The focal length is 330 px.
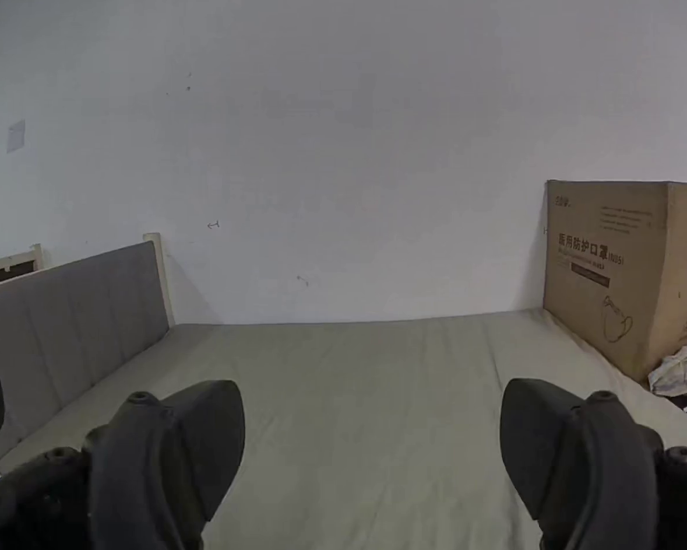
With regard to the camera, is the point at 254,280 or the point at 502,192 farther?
the point at 254,280

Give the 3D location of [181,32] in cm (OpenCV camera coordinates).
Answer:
(-68.3, -94.9, 99.2)

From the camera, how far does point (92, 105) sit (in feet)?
3.595

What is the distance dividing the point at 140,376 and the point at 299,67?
3.707ft

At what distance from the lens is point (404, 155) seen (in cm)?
105.5

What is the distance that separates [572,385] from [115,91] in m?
1.916

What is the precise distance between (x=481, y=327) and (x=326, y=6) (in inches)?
50.19

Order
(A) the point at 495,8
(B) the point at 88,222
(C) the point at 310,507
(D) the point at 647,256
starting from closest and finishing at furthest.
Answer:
(C) the point at 310,507 < (D) the point at 647,256 < (A) the point at 495,8 < (B) the point at 88,222

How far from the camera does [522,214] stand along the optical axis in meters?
1.068

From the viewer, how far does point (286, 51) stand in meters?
0.991

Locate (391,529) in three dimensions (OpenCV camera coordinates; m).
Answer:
(0.060, 0.375, 0.392)

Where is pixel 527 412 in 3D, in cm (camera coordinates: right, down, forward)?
(5.7, 4.5, 8.9)

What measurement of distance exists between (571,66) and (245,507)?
5.274 ft

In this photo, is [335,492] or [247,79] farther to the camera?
[247,79]

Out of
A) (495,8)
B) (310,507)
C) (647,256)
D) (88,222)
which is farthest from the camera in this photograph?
(88,222)

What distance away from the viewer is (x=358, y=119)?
1.036 metres

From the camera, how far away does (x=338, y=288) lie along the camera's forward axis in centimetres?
119.3

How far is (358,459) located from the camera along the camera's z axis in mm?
551

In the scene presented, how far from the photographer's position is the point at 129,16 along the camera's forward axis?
0.977m

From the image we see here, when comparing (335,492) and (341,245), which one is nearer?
(335,492)

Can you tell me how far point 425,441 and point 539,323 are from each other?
676 millimetres

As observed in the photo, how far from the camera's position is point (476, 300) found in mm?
1162

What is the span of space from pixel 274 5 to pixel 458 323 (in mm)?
1357
